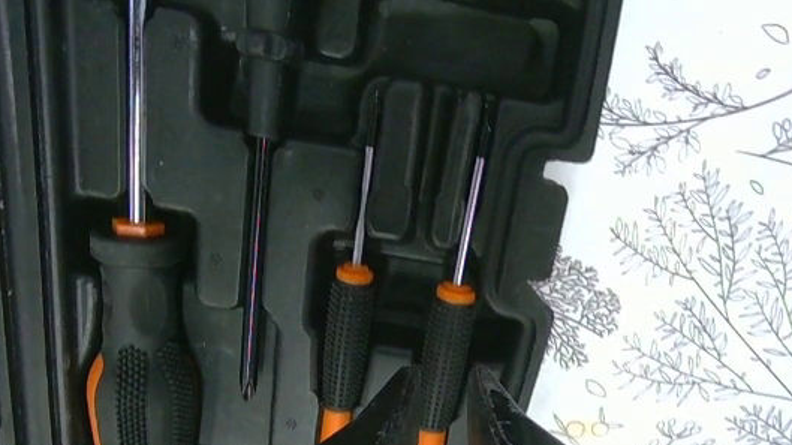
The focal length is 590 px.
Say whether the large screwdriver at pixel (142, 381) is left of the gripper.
Yep.
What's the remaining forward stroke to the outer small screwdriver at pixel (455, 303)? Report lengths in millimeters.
About 27 mm.
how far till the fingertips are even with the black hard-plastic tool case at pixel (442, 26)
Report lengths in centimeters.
About 8.1 cm.
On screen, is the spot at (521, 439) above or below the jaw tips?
Below.
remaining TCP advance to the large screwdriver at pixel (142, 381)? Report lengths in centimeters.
About 1.1 cm.
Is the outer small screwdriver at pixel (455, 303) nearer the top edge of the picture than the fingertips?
Yep.
